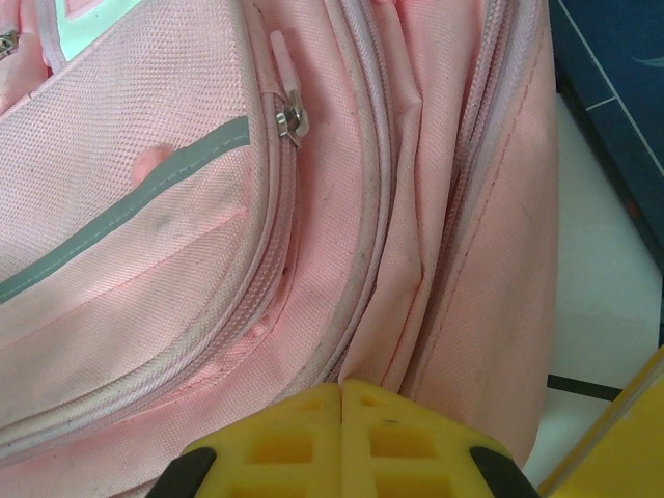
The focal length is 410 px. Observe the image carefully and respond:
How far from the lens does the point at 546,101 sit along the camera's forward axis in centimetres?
9.9

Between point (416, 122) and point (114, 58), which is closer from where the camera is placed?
point (416, 122)

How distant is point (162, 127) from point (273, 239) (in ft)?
0.177

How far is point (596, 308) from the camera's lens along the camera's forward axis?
4.93 inches

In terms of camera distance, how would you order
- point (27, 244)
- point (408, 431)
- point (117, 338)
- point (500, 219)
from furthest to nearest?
1. point (27, 244)
2. point (117, 338)
3. point (500, 219)
4. point (408, 431)

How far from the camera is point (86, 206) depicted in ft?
0.448

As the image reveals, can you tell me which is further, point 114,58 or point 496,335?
point 114,58

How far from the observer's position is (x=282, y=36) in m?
0.111

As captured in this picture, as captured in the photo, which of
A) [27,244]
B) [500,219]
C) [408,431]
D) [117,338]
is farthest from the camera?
[27,244]

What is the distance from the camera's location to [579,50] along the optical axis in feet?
0.424

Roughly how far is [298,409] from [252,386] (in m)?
0.033

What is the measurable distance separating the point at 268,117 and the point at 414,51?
4.2cm

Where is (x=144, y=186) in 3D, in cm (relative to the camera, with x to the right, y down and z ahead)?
(-5.7, -2.0, 12.4)

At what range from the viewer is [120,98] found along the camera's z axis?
0.134 metres

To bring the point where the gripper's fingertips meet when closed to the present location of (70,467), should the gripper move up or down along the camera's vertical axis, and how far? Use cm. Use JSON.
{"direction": "down", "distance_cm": 3.2}

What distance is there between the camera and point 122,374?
116 millimetres

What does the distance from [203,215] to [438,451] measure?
82 millimetres

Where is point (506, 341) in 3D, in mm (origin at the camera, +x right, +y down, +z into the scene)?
(43, 22, 100)

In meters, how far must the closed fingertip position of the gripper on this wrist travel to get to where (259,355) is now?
0.027

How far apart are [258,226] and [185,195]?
28mm

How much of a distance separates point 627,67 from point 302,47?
0.097 m

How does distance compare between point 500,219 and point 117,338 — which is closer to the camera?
point 500,219

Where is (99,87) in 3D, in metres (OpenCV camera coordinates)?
(-0.080, -0.057, 0.140)

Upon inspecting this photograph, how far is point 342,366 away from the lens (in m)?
0.095

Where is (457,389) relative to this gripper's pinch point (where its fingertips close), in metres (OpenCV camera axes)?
(0.027, -0.003, 0.002)

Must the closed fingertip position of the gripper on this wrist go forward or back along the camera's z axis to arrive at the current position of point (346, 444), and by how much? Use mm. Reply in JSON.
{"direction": "back", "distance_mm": 29}

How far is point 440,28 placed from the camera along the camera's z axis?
102 millimetres
